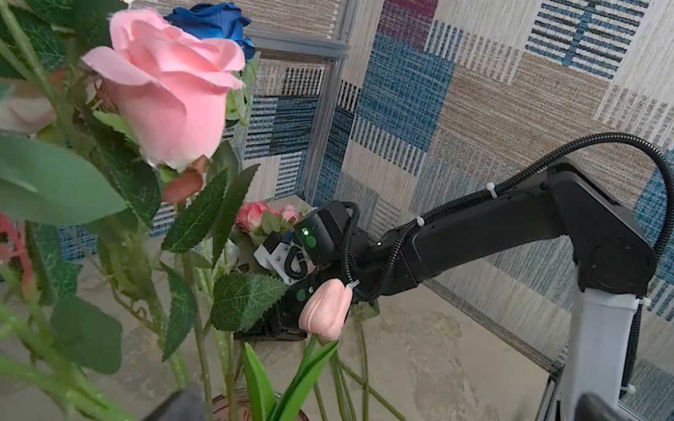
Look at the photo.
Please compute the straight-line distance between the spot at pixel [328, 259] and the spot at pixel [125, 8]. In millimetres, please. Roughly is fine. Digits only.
383
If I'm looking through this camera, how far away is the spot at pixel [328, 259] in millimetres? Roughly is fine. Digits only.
524
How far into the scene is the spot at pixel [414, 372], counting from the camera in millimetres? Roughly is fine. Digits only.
680
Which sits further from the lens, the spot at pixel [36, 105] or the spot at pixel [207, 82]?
spot at pixel [36, 105]
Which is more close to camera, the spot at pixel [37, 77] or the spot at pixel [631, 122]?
spot at pixel [37, 77]
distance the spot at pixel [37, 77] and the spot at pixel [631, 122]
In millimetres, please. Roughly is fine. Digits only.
754
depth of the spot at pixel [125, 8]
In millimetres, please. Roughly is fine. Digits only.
173
